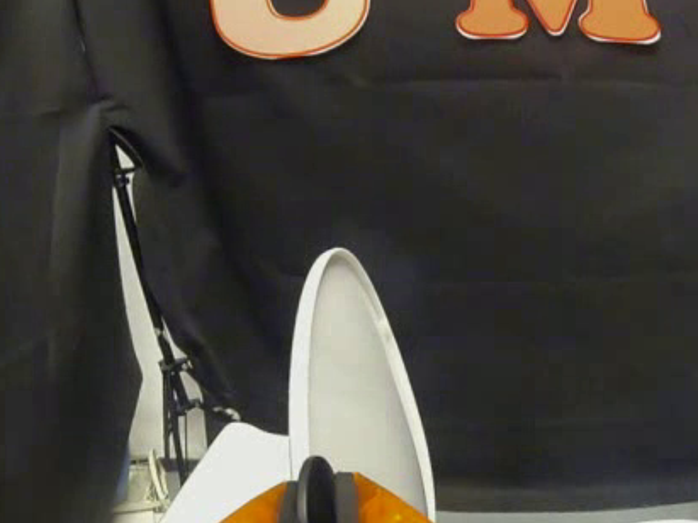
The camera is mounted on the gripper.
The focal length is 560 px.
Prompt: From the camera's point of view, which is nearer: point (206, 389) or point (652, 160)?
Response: point (652, 160)

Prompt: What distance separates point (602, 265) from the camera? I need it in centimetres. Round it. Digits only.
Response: 107

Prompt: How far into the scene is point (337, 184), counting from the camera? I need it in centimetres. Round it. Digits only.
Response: 112

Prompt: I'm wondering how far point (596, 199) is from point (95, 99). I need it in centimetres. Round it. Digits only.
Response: 105

